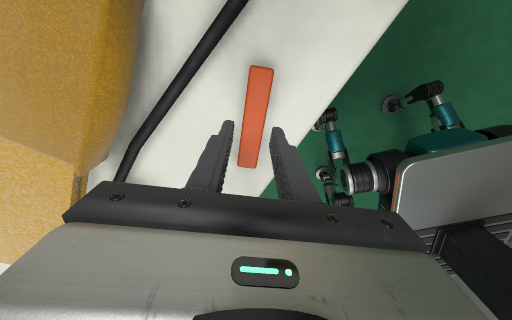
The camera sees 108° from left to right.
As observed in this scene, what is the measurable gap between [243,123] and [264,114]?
0.099 ft

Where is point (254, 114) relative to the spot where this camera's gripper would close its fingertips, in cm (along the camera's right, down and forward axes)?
(0.2, -3.0, 3.8)

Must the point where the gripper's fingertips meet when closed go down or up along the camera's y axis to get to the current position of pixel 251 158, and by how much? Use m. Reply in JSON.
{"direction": "down", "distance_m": 0.026}

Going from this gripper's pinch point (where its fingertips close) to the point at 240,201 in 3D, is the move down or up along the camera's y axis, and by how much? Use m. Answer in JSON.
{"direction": "down", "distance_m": 0.045}

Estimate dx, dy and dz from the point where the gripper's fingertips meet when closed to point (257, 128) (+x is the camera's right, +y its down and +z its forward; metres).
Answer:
(0.006, -0.014, 0.047)

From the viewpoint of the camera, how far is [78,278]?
44 mm

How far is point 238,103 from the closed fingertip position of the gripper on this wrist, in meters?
0.065

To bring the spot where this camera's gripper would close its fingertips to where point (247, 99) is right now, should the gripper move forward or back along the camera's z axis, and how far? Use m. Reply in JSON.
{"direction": "forward", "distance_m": 0.028}

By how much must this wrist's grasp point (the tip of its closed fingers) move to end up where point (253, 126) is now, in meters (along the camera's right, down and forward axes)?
(0.001, -0.016, 0.046)

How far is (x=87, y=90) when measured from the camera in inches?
7.09

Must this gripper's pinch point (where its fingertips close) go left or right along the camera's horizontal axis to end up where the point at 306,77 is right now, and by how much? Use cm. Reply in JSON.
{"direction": "right", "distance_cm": 6.7}

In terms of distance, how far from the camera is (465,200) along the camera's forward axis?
491 mm

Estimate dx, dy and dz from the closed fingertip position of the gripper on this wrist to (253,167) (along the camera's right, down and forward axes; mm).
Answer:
(0, 40, 77)

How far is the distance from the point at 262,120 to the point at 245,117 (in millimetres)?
23

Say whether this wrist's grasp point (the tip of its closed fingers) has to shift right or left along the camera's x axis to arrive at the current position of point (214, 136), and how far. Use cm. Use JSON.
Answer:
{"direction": "left", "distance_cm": 3.0}

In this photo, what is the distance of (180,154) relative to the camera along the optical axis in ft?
0.930

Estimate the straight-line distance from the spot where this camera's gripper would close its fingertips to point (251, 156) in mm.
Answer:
72

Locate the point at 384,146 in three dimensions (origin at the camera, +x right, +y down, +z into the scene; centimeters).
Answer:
(76.4, -8.0, 111.8)

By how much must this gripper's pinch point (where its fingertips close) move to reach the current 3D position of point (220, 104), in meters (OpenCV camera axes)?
(-0.043, -0.045, 0.042)

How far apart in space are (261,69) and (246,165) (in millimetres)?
131
